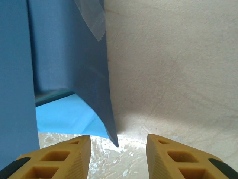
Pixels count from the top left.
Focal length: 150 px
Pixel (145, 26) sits 13.0 centimetres from the camera.
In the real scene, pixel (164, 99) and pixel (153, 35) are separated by 5.8 centimetres, point to point.
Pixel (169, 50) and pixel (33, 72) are 10.6 centimetres apart.
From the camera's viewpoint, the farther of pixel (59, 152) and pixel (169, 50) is pixel (169, 50).
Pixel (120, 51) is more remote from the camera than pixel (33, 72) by 5.9 centimetres.
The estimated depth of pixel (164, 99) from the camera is 13.3 centimetres.
